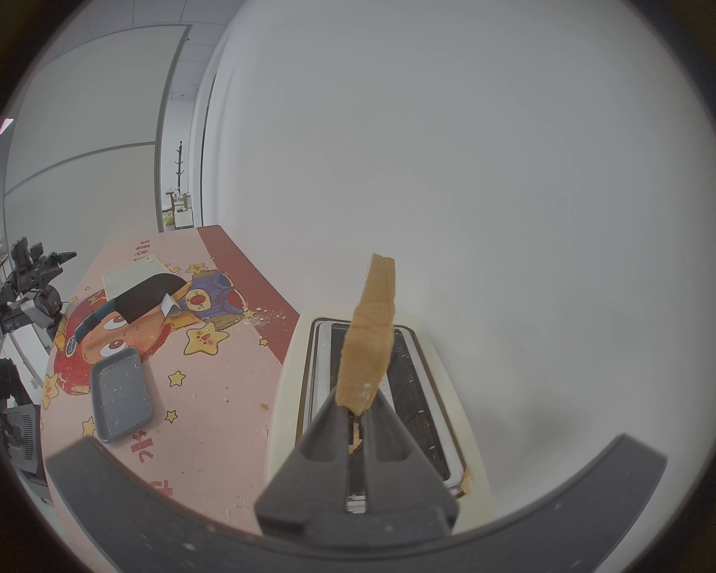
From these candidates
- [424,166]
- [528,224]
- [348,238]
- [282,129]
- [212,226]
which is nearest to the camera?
[528,224]

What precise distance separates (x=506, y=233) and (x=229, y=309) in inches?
18.71

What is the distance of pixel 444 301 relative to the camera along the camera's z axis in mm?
184

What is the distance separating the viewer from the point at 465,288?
16.7 centimetres

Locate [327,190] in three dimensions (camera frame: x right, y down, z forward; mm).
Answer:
(-44, -141, 262)

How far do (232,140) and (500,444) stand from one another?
1.043m

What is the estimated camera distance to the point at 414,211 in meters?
0.185

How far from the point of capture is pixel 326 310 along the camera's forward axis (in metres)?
0.189

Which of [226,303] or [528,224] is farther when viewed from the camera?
[226,303]

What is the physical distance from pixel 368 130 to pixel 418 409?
282 mm

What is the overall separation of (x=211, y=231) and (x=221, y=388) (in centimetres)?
81.3

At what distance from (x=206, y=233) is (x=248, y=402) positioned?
0.826 metres

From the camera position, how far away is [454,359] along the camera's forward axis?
188 mm

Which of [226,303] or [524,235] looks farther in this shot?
[226,303]

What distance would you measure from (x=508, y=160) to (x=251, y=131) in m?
0.624

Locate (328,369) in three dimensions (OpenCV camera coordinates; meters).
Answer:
(-0.021, 0.059, 0.131)

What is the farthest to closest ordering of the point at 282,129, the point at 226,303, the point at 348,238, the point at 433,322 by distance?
the point at 226,303 > the point at 282,129 > the point at 348,238 > the point at 433,322

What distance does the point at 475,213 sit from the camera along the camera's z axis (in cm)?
14.6

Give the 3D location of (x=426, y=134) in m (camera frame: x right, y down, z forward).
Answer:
(0.067, -0.148, 0.153)

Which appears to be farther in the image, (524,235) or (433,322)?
(433,322)

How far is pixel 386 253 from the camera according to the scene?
0.721 feet

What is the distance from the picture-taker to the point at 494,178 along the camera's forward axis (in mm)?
127

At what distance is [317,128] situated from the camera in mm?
246
